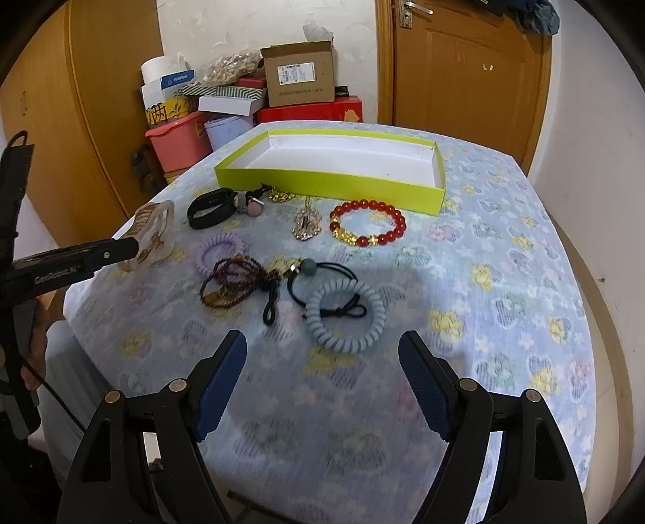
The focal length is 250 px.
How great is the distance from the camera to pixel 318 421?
0.402ft

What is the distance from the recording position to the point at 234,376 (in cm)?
8.9

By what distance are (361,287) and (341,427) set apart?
9.5 centimetres

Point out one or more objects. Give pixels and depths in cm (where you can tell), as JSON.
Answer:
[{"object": "table", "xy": [504, 282], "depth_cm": 17.3}, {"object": "light blue coil tie", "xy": [344, 317]}, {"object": "tangled cord bracelet", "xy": [237, 282]}, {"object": "silver pendant", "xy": [307, 226], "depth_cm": 23.0}, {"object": "wooden door", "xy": [463, 73]}, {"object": "empty yellow-green tray", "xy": [322, 186], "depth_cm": 25.8}]

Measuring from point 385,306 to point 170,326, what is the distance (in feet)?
0.55

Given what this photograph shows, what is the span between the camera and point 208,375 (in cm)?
7.4

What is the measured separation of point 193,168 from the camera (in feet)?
1.24

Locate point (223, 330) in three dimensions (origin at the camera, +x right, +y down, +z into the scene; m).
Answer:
(-0.070, 0.043, 0.165)

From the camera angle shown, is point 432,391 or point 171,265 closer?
point 432,391

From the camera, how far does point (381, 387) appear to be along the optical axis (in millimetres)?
133

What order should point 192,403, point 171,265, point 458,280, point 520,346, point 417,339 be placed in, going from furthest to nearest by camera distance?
point 171,265 → point 458,280 → point 520,346 → point 417,339 → point 192,403

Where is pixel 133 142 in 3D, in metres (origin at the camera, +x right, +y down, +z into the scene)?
(-0.712, -0.486, 0.641)

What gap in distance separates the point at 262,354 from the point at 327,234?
12.2 cm

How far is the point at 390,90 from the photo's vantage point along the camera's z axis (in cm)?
80.4

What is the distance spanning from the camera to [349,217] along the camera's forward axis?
24.0 centimetres

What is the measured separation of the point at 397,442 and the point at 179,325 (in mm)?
174

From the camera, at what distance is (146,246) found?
0.20m

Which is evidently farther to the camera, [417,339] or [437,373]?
[417,339]
